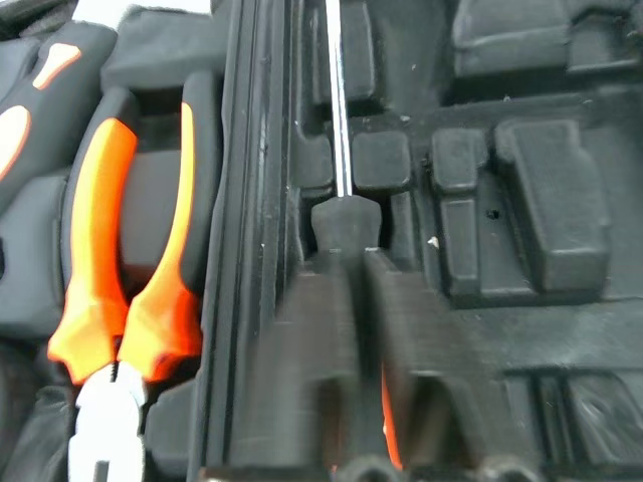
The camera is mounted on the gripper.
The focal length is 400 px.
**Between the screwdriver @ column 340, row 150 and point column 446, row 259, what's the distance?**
~4.5 centimetres

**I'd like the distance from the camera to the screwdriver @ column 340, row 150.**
~12.0 centimetres

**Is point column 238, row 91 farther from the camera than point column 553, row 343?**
Yes

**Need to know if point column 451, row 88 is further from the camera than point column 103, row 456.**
Yes

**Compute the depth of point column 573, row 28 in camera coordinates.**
~12.7 centimetres

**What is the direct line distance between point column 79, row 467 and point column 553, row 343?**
~12.6 centimetres

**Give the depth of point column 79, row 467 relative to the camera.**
~10.0 centimetres

